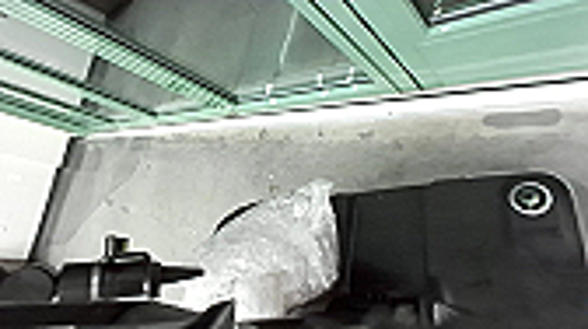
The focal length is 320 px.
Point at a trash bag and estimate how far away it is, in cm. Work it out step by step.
Pixel: (267, 257)
Edges: (239, 214), (292, 305)
Size in the image = √((292 - 239)² + (305 - 214)²) = 105 px
Physical size ≈ 18.3 cm
Depth = focal length × physical size / size in the image = 320 × 18.3 / 105 = 55.8 cm
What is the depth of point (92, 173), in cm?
295.3
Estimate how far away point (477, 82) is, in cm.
83.6
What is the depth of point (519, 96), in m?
0.797
